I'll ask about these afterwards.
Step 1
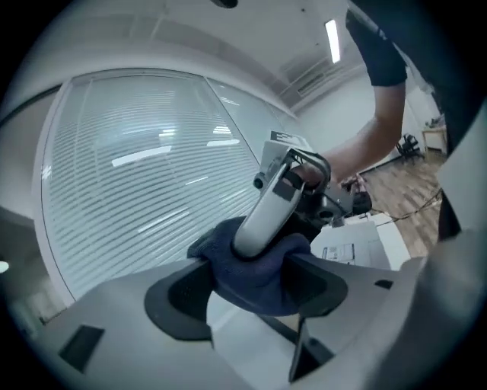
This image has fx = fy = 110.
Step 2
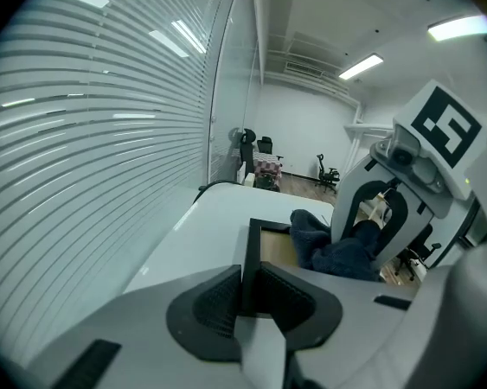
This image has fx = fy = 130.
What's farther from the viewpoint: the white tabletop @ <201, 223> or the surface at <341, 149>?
That would be the surface at <341, 149>.
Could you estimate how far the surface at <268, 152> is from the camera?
Maybe 3375 mm.
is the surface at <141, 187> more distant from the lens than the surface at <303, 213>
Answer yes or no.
Yes
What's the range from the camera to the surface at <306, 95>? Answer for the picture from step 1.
Maybe 2252 mm.
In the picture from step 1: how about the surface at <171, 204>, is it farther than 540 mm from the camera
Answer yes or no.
No
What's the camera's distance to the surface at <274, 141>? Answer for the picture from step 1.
About 145 mm from the camera.
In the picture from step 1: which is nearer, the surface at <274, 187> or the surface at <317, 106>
It looks like the surface at <274, 187> is nearer.
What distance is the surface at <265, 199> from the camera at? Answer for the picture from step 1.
Roughly 91 mm.
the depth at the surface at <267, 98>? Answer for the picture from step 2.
2959 mm from the camera.
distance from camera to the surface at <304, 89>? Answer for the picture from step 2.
I'd estimate 2698 mm.
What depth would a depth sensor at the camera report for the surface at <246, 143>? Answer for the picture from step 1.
That's 809 mm.
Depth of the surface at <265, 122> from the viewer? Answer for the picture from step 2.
Roughly 3230 mm from the viewpoint.
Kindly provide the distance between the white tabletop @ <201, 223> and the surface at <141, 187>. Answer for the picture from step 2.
About 263 mm, straight-line.
